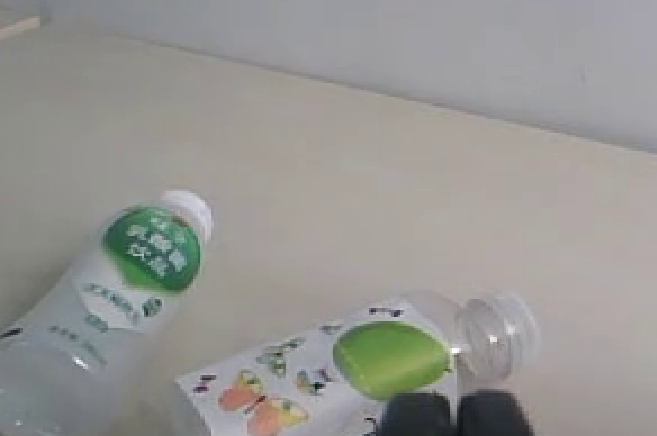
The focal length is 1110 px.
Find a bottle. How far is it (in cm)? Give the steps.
Location: (57, 376)
Endpoints: (62, 277), (145, 359)
Span in pixels = sqrt((145 - 62)^2 + (359 - 277)^2) = 117 px
True span: about 5.7 cm
Depth = focal length * true span / span in pixels = 1110 * 5.7 / 117 = 54.1 cm
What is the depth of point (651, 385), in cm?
55.6
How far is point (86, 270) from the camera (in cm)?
55.3
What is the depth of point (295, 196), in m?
0.754
